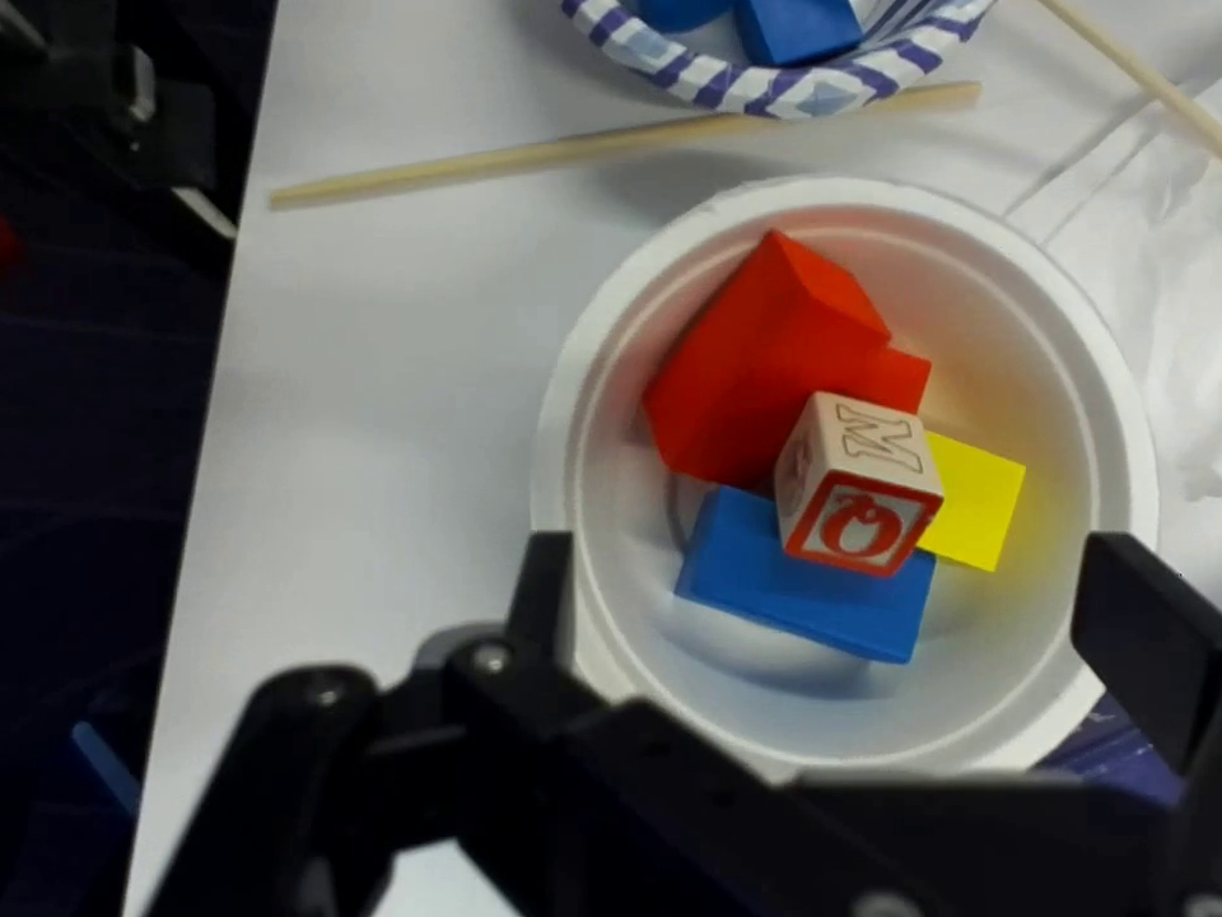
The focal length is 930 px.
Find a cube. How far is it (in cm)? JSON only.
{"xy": [858, 482], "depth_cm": 21.4}
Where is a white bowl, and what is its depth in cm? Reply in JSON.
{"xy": [560, 446], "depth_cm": 21.4}
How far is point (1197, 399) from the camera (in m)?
0.295
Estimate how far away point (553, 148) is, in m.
0.280
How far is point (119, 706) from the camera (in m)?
0.930
